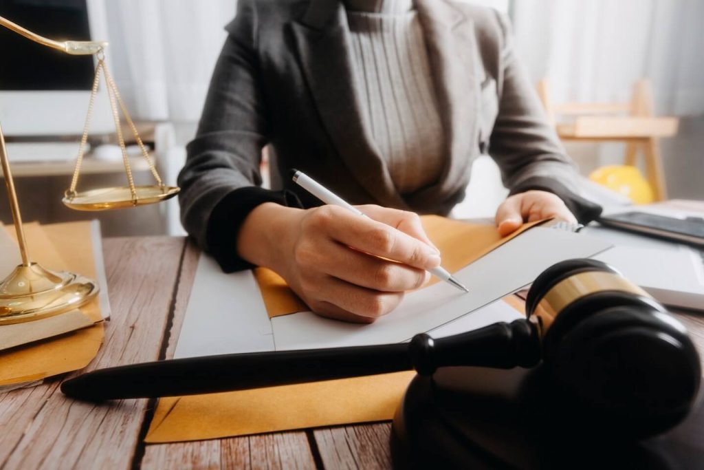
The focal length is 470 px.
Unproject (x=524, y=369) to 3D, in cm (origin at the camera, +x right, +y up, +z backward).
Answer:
(9, -7, -24)

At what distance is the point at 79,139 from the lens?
1398mm

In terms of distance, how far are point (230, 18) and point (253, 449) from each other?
1.51m

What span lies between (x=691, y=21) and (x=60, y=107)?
2241mm

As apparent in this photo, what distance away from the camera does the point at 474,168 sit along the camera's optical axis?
1.90 metres

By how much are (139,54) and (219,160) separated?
98cm

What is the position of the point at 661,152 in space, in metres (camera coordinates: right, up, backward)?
(1.33, 0.36, -2.02)

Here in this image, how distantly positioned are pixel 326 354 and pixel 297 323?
13 centimetres

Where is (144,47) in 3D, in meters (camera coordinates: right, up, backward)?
(-0.62, 0.56, -1.40)

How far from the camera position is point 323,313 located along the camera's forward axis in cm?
38

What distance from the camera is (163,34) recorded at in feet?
4.71

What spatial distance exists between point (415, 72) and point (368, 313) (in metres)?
0.62

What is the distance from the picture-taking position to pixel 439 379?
0.24m

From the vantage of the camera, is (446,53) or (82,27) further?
(82,27)

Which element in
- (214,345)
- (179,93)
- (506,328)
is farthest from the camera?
(179,93)

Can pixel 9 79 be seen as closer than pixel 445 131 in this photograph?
No

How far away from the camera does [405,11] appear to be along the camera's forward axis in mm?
866

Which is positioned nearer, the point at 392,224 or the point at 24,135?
the point at 392,224

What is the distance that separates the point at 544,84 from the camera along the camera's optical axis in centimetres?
173

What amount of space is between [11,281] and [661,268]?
584mm

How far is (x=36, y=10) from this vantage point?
3.83ft

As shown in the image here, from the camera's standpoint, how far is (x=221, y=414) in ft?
0.86

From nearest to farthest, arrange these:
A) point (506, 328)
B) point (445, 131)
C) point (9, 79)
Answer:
point (506, 328) < point (445, 131) < point (9, 79)
